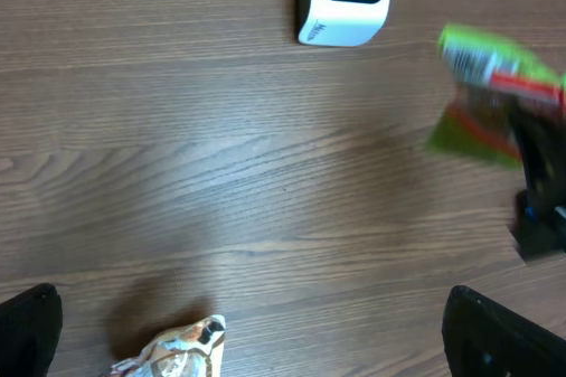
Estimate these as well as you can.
To line up with the colorful candy bag @ [506, 81], the gripper must shift right.
Your fingertips get to the white scanner if you move the hand 100 mm right, 72 mm up and 349 mm forward.
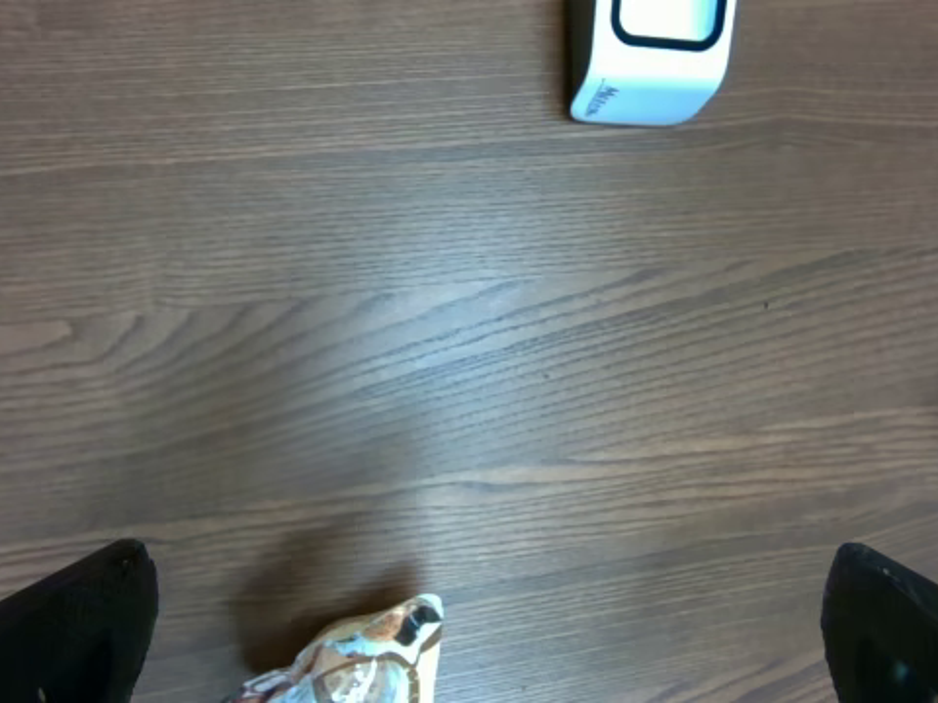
To line up with the white scanner, the gripper must shift right.
Your fingertips get to the colorful candy bag @ [368, 662] if you move the hand 61 mm left, 228 mm down and 162 mm forward.
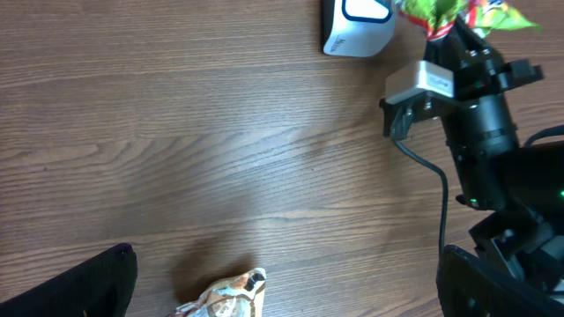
To line up with the colorful candy bag @ [232, 298], the gripper must shift left.
Your fingertips get to the white scanner if you move the hand 99 mm right, 72 mm up and 348 mm forward.
